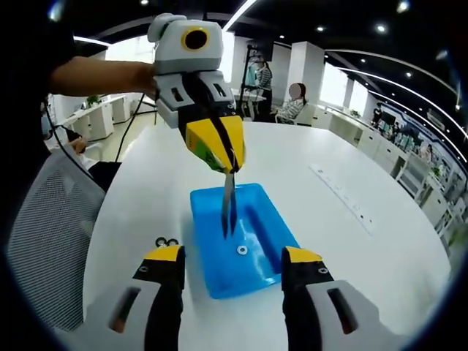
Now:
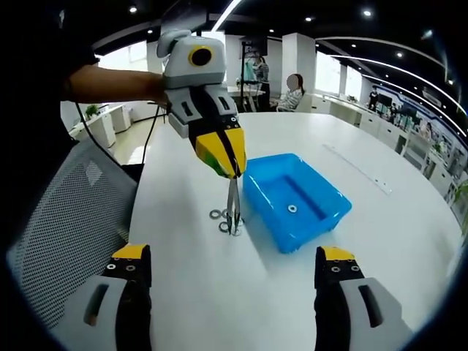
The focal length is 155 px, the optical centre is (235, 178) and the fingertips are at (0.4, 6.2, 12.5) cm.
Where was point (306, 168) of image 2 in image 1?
[268, 204]
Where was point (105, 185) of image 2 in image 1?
[75, 197]
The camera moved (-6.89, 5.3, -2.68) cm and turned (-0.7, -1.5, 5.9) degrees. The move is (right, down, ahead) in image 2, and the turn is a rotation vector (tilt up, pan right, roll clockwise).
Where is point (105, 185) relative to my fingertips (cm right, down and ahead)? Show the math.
Same point in image 1: (75, 197)
Lens distortion: too large to triangulate
Depth by eye ≈ 21.5 cm
Right of the camera ≈ -24.3 cm
Down from the camera ≈ 1.2 cm
Offset = (right, down, depth) - fingertips = (-24.3, 1.2, 21.5) - (0.4, 6.2, 12.5) = (-24.7, -5.0, 9.0) cm
Would the fingertips close on that exact spot? no
